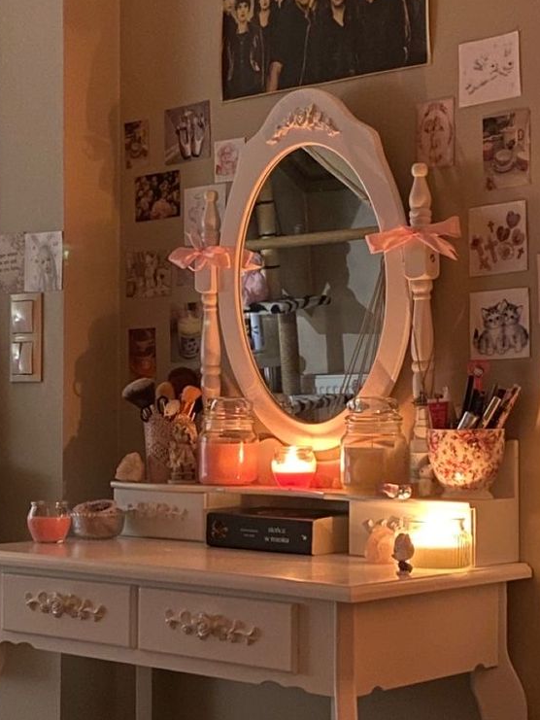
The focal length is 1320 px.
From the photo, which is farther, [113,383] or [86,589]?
[113,383]

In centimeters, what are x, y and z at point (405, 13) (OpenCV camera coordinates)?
(24, -60, 231)

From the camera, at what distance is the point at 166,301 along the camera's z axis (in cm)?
266

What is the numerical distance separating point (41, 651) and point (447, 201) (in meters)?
1.19

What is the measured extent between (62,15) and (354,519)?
3.95 ft

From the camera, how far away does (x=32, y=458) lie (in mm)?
2666

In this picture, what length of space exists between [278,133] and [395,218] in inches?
12.1

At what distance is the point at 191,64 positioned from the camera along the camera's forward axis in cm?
265

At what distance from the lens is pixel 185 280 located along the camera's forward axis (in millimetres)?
2634

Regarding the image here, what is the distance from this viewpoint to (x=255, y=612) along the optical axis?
1907mm

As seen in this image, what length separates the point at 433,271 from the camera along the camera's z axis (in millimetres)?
2212

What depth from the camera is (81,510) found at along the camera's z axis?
7.94 feet

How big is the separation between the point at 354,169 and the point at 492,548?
0.70 metres

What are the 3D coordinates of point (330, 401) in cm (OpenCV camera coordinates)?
(11, 7, 235)

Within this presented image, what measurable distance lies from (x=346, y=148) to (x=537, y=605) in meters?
0.84

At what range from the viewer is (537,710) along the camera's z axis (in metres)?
2.11

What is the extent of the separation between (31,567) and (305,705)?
58cm

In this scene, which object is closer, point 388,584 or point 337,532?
point 388,584

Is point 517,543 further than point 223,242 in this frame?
No

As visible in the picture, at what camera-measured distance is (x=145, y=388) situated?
8.24 ft

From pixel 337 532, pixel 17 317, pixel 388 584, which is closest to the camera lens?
pixel 388 584

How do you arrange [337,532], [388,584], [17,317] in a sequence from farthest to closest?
[17,317]
[337,532]
[388,584]

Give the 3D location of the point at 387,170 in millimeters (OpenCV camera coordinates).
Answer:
(200, -324, 2274)
